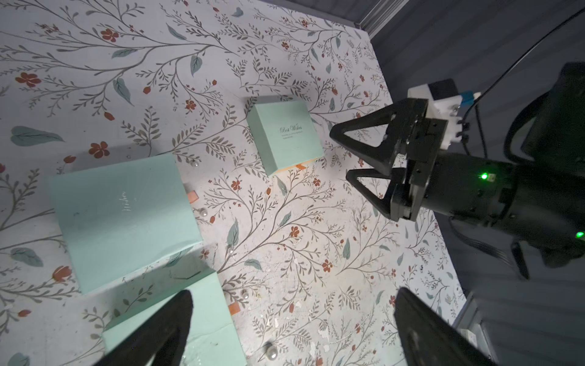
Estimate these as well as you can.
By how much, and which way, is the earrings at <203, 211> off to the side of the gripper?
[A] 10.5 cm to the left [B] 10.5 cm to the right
A
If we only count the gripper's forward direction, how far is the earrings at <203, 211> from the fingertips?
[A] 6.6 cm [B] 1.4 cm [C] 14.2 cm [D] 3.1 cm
C
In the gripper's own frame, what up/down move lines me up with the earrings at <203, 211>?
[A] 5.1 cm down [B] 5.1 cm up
A
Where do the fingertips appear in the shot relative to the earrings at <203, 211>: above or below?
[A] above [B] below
B
